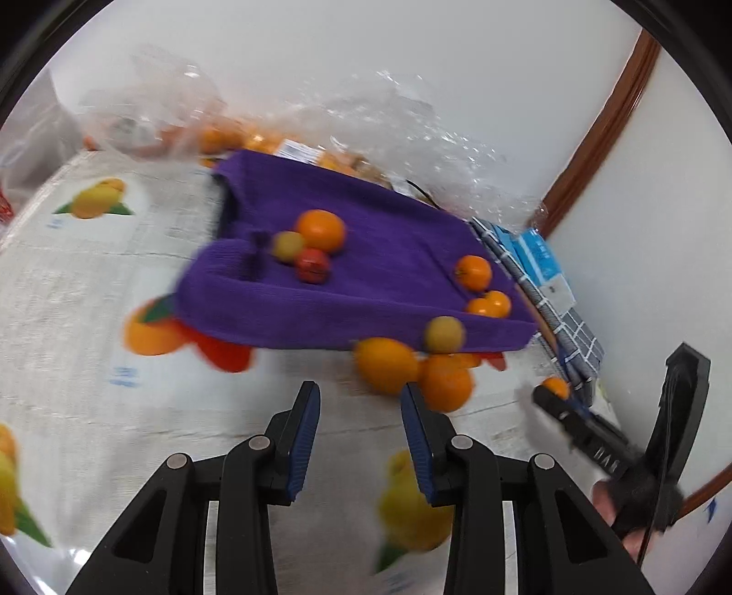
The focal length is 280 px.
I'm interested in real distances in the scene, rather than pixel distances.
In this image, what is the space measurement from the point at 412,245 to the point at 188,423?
11.50 inches

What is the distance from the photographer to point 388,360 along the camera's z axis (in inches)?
6.39

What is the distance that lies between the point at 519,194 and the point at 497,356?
0.54m

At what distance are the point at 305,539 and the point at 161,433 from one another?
82 millimetres

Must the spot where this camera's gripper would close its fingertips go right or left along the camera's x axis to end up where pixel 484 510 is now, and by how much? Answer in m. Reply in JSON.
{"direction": "right", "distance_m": 0.029}

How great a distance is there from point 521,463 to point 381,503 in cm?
8.5

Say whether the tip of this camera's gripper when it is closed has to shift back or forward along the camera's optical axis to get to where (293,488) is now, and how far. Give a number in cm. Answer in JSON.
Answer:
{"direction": "back", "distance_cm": 6.3}

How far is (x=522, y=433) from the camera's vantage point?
0.688ft

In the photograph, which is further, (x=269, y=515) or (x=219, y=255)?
(x=219, y=255)

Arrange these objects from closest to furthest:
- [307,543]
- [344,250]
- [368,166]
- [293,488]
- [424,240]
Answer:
[293,488] < [307,543] < [344,250] < [424,240] < [368,166]

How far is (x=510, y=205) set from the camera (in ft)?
1.81

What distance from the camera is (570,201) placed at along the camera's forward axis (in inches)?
22.17

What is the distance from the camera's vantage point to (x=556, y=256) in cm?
62.8

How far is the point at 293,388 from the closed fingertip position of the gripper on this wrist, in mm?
43

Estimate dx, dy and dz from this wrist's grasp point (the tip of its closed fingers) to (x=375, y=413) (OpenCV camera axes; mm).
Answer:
(8, 24, 33)

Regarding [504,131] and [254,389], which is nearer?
[254,389]

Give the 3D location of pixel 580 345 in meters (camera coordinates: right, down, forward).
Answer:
(0.389, 0.050, 0.390)

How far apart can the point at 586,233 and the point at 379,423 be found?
0.75 m

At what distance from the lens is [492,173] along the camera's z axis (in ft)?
1.73

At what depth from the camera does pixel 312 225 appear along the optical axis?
210mm

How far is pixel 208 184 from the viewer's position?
23.5cm

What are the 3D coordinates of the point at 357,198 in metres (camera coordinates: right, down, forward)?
(-0.006, -0.143, 0.319)

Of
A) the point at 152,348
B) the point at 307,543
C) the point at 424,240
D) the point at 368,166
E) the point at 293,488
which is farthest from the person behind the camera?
the point at 368,166

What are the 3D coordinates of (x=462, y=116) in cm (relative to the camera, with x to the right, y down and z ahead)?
(19.3, -38.8, 41.7)

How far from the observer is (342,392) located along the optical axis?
16.3 cm

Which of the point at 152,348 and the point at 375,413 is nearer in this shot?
the point at 152,348

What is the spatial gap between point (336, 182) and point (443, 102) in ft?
1.03
